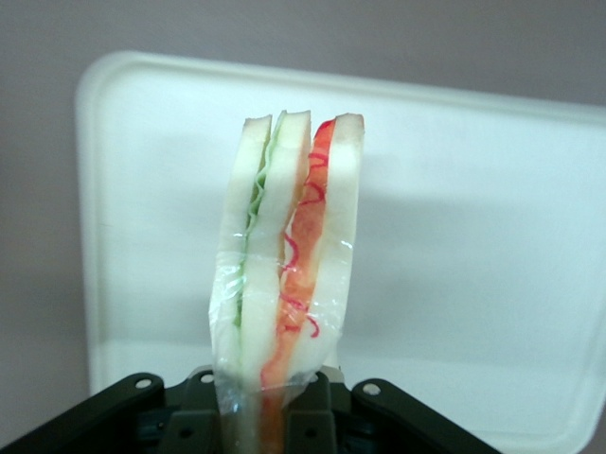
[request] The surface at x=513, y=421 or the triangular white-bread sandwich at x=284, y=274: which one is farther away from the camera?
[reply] The surface at x=513, y=421.
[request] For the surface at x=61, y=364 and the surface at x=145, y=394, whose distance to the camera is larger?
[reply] The surface at x=61, y=364.
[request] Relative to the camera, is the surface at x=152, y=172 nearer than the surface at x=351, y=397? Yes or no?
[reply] No.
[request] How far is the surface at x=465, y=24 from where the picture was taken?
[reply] About 21.4 cm.
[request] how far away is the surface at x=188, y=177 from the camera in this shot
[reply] About 23.1 cm.
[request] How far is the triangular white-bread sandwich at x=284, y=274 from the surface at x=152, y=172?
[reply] About 14.9 cm.
